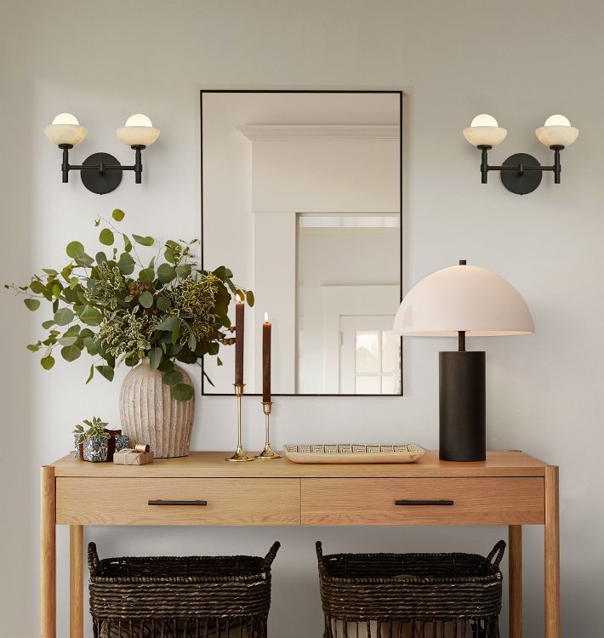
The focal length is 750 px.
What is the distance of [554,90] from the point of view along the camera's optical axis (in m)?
2.56

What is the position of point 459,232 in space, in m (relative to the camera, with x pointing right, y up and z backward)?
(0.54, 0.29, -2.55)

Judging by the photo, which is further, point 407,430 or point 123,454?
point 407,430

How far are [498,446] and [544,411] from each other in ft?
0.64

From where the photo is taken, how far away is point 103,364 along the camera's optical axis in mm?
2531

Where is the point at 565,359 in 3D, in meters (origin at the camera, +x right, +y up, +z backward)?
(0.89, -0.14, -2.54)

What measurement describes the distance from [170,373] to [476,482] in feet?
3.14

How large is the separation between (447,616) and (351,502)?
398mm

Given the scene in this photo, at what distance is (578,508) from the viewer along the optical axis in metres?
2.52

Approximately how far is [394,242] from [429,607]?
116 centimetres

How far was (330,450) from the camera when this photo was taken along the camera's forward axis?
2.31 metres

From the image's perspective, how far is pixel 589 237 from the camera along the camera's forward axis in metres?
2.55

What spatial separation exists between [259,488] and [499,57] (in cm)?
165

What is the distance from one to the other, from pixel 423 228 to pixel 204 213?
74 centimetres

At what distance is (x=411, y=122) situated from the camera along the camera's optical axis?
256cm

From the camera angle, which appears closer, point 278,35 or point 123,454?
point 123,454

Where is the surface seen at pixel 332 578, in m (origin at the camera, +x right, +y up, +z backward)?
(0.08, -0.72, -2.07)

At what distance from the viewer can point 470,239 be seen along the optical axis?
255cm

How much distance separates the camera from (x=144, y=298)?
223cm

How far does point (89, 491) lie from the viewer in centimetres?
209
